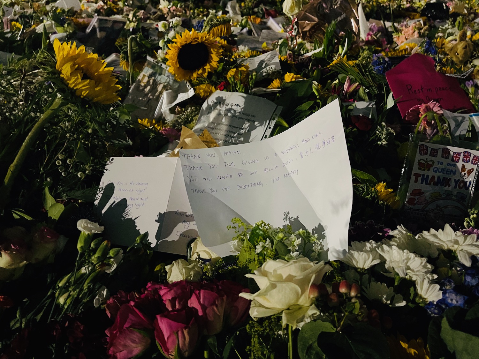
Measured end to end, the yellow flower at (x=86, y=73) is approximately 13.3 centimetres.
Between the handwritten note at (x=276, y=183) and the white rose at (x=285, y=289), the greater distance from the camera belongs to the handwritten note.
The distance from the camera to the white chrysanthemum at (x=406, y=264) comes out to 66.6 centimetres.
